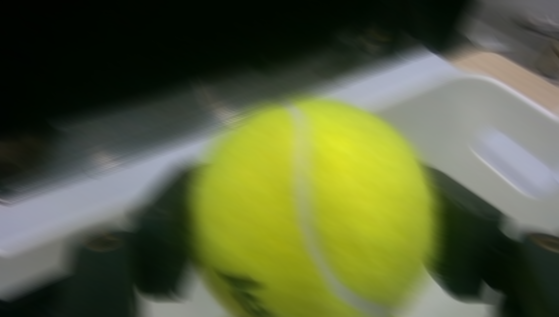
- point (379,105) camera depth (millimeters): 144
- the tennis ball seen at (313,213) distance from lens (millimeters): 58
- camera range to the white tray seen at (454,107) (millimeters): 166
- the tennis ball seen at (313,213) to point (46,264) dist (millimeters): 121
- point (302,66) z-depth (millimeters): 1393
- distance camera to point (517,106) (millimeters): 143
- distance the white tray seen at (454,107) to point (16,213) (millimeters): 320
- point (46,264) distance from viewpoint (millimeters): 116
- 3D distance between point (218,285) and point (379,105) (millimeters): 115
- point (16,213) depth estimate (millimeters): 222
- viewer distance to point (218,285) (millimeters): 68
